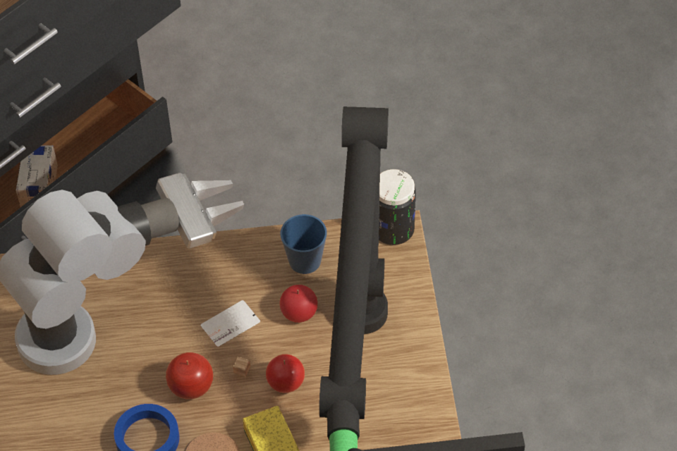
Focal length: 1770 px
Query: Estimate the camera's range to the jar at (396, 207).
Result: 2.94 metres, roughly.
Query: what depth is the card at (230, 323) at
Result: That's 2.94 metres.
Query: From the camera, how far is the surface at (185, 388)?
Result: Roughly 2.81 metres.
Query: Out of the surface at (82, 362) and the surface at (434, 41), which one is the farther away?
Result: The surface at (434, 41), I'd say.
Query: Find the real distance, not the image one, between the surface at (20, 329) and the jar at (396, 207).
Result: My estimate is 0.65 metres.
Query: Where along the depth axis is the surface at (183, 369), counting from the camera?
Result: The camera is 2.81 metres from the surface at (183, 369).
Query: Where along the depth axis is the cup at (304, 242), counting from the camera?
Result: About 3.02 metres.
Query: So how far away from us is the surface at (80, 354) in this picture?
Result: The surface at (80, 354) sits about 2.87 metres away.
